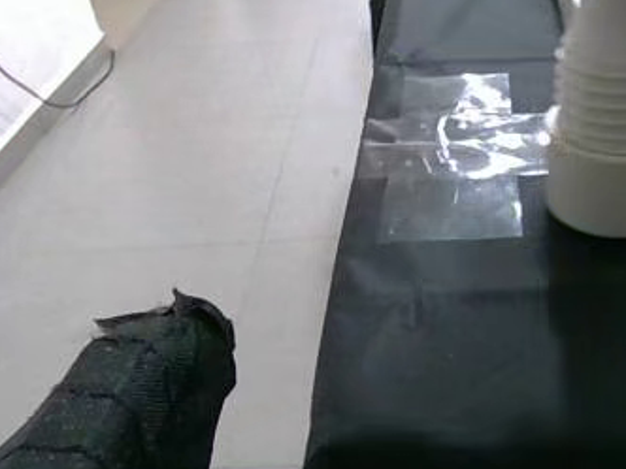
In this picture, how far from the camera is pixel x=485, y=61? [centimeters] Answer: roughly 38.7 cm
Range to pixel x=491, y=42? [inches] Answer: roughly 15.9 in
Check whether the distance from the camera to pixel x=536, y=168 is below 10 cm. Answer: no
